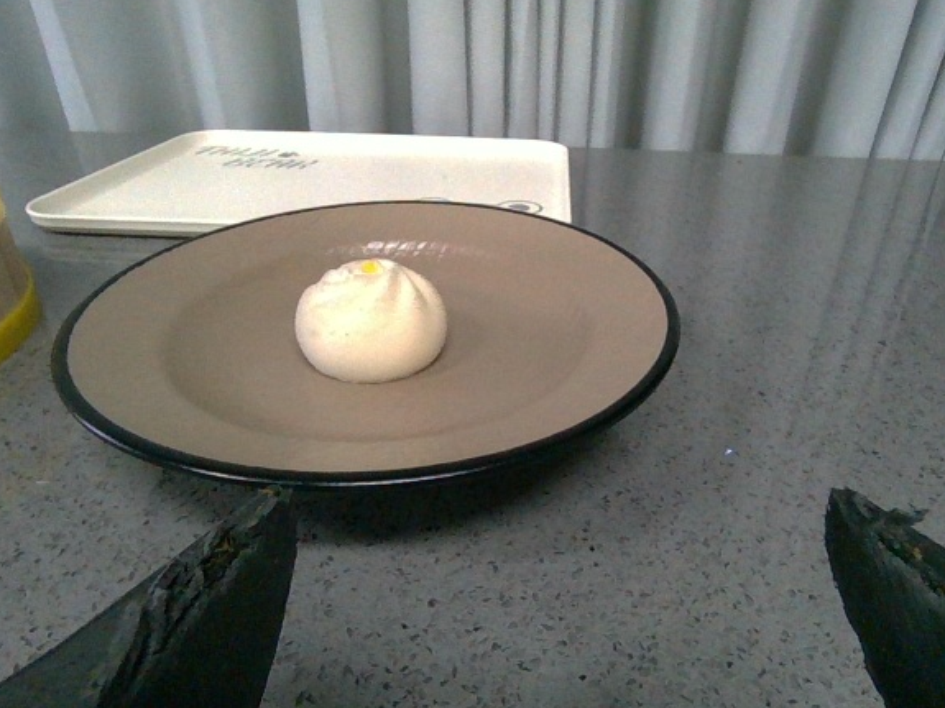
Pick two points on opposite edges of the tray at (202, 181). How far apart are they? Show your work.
Physical size ≈ 40.2 cm
Opposite edges: (60, 187), (568, 170)
Apparent size = √((568 − 60)² + (187 − 170)²) = 508 px
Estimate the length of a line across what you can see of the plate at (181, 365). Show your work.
Physical size ≈ 20.8 cm
Opposite edges: (52, 359), (678, 328)
Apparent size = √((678 − 52)² + (359 − 328)²) = 627 px
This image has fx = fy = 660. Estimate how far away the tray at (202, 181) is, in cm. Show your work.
Depth = focal length × physical size / apparent size = 660 × 40.2 / 508 = 52.2 cm
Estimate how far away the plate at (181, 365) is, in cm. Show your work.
Depth = focal length × physical size / apparent size = 660 × 20.8 / 627 = 21.9 cm
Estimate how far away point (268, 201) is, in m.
0.513
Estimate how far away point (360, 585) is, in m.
0.192
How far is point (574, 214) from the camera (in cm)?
50.2
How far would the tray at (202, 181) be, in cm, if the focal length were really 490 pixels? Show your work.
Depth = focal length × physical size / apparent size = 490 × 40.2 / 508 = 38.8 cm
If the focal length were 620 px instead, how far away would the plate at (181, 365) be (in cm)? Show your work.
Depth = focal length × physical size / apparent size = 620 × 20.8 / 627 = 20.6 cm
